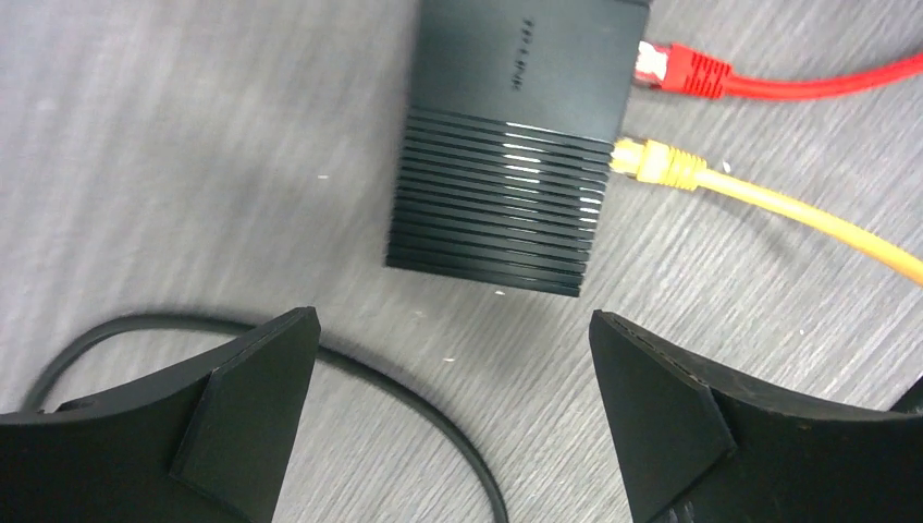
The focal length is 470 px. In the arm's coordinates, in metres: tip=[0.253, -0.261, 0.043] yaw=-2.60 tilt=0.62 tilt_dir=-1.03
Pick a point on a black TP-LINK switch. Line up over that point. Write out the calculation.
Black TP-LINK switch: at (524, 62)
Where the gripper would land: (452, 288)
Gap right in the image ≈ 0.021 m
Gap up in the image ≈ 0.077 m
Image right, in the arm's axes = (cos(yaw), sin(yaw)) = (cos(-2.60), sin(-2.60)) = (-0.857, -0.516)
Image up, in the arm's axes = (-sin(yaw), cos(yaw)) = (0.516, -0.857)
Move = gap right * image right + gap up * image up = 0.021 * (-0.857, -0.516) + 0.077 * (0.516, -0.857) = (0.022, -0.077) m
New position = tip + move = (0.253, -0.261) + (0.022, -0.077) = (0.275, -0.338) m
Length of the move = sqrt(0.022^2 + (-0.077)^2) = 0.080 m
Lined up already (within 0.02 m)? 0.080 >= 0.02, so no
